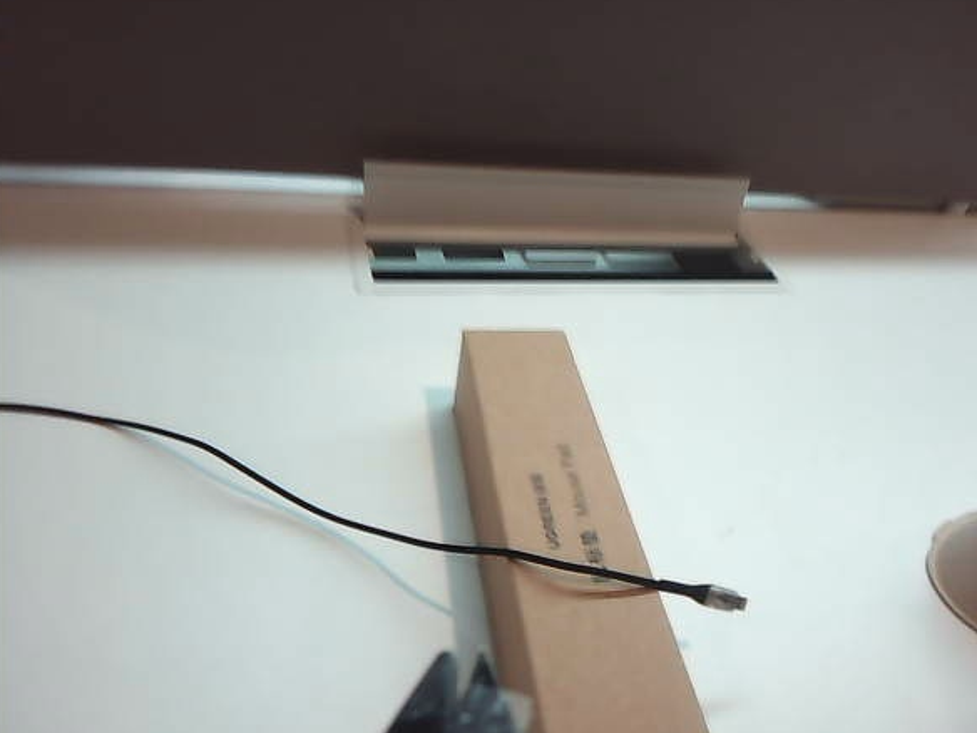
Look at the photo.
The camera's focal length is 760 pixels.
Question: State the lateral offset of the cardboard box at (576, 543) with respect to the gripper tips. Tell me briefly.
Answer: Close to 25 millimetres right.

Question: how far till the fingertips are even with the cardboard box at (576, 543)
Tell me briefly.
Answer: I'd say 209 millimetres.

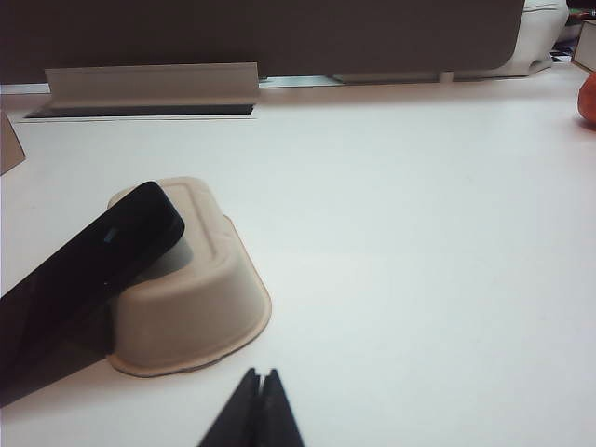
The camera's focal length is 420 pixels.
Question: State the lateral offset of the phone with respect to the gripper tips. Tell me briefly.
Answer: Close to 131 millimetres left.

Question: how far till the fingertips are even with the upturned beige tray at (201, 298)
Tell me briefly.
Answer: I'd say 137 millimetres.

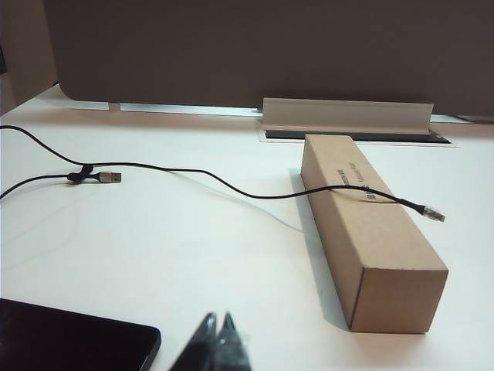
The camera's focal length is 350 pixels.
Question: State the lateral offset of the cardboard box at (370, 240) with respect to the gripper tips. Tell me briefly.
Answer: Close to 105 millimetres right.

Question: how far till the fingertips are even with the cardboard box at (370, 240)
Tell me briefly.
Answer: I'd say 169 millimetres.

